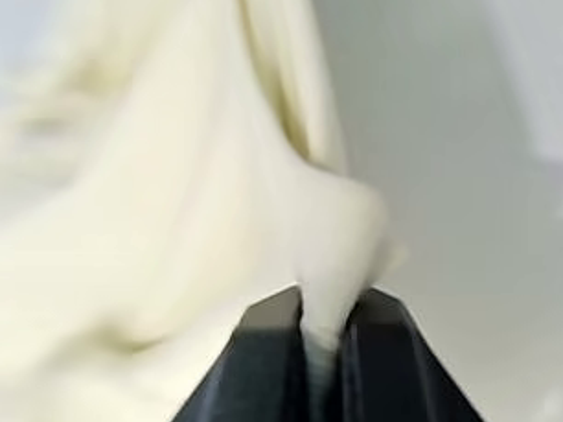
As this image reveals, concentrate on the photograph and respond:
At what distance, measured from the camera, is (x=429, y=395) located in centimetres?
6.1

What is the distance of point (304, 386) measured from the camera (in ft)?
0.224

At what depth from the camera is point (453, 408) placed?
60 mm

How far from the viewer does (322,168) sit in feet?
0.309

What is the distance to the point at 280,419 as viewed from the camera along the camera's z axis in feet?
0.203

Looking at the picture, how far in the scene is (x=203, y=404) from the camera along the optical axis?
2.57 inches

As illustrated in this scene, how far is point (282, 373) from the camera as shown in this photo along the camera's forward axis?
0.065m

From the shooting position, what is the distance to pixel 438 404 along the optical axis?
60 millimetres

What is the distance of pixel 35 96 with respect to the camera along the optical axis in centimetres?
35.0
